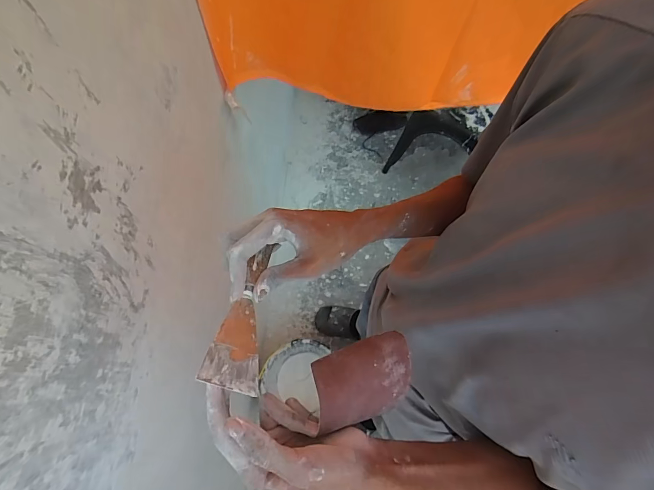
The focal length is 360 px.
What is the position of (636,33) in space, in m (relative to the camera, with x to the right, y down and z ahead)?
(0.181, -0.123, 0.212)

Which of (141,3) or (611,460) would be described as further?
(141,3)

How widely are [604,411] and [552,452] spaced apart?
0.193 feet

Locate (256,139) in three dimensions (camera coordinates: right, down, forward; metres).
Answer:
(-0.317, -0.476, 1.641)

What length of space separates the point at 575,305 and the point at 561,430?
0.287ft

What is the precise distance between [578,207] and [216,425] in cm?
29.3

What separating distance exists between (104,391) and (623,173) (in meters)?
0.49

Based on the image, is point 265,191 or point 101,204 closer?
point 101,204

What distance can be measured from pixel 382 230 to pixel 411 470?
0.727 ft

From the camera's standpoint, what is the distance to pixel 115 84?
377 mm

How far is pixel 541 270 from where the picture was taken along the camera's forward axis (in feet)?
0.78

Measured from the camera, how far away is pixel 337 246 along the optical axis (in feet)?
1.15

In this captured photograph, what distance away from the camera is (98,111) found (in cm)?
35.0

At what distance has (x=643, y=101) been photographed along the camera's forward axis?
202 millimetres

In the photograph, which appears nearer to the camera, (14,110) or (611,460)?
(611,460)

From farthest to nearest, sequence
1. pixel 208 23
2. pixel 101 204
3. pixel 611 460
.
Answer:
pixel 208 23, pixel 101 204, pixel 611 460

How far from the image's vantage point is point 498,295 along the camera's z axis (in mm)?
273

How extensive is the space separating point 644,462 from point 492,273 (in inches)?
5.35

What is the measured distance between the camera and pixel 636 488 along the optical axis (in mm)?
204

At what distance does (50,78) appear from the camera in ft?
0.95

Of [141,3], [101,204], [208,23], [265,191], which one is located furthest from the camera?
[265,191]

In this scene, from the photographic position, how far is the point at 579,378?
0.718 ft

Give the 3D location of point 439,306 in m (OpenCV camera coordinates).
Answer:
(0.108, 0.060, 0.349)
